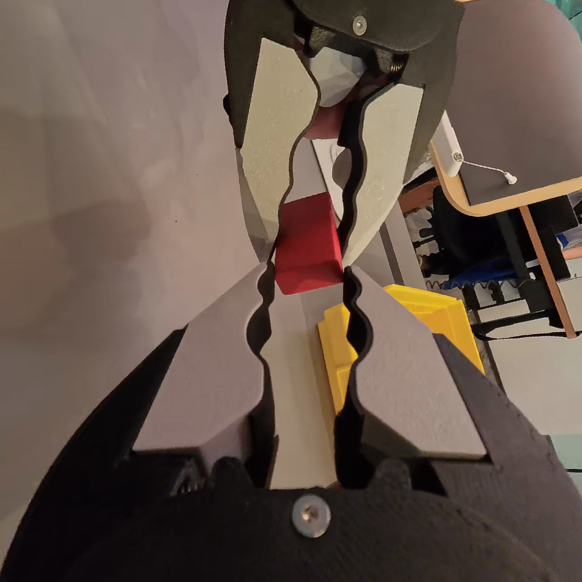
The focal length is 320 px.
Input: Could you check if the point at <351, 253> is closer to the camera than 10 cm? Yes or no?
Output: no
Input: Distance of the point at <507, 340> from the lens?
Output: about 393.2 cm
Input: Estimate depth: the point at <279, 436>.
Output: about 27.5 cm
